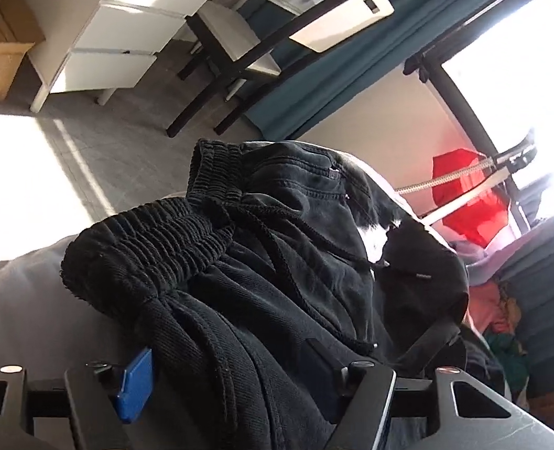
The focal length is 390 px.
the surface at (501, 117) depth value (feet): 6
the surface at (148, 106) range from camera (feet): 5
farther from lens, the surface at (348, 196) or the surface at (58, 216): surface at (58, 216)
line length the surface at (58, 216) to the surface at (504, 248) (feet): 6
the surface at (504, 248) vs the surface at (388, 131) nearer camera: surface at (504, 248)
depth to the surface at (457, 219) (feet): 5
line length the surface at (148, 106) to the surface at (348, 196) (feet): 4
